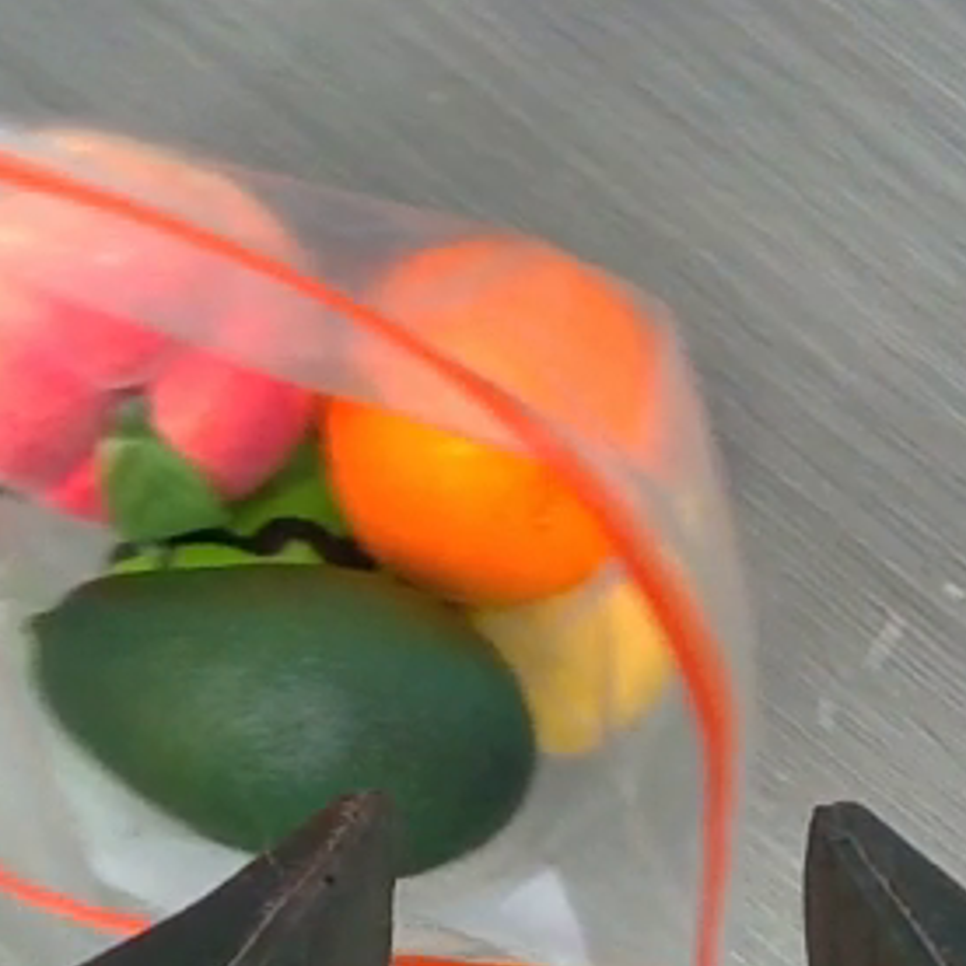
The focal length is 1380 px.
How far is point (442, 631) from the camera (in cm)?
27.0
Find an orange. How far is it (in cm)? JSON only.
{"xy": [467, 516], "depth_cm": 27.0}
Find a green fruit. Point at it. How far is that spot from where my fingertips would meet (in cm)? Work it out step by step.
Where the fingertips would meet: at (594, 822), depth ≈ 14.9 cm
Green fruit: at (250, 694), depth ≈ 25.1 cm
Ahead = object depth - fingertip depth = 25.1 - 14.9 = 10.2 cm
Right of the fingertips ≈ -6.4 cm
Down from the fingertips ≈ -1.1 cm
Distance = sqrt(ahead^2 + right^2 + down^2) = sqrt(10.2^2 + (-6.4)^2 + (-1.1)^2) = 12.1 cm
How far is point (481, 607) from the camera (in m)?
0.284
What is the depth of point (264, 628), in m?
0.255
